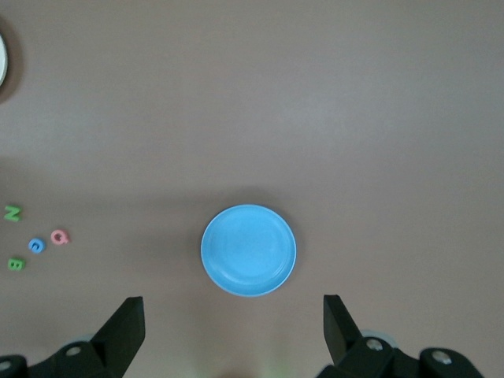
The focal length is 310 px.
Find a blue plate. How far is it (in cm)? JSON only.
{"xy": [249, 250], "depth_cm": 65.5}
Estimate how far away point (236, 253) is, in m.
0.656
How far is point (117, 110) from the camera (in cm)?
63.0
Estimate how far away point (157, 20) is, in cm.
60.3
